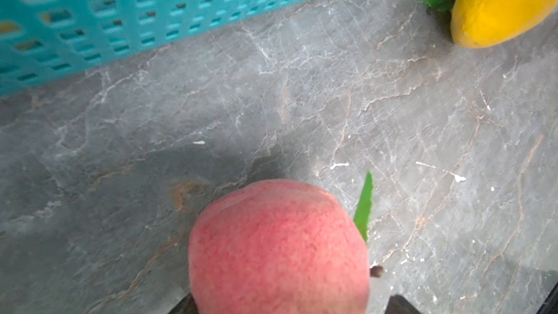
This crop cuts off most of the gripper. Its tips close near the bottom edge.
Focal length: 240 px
Query: I need to know whether the teal basket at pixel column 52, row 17 is less than 9 in from the hand's fingertips. Answer in JSON.
Result: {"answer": true}
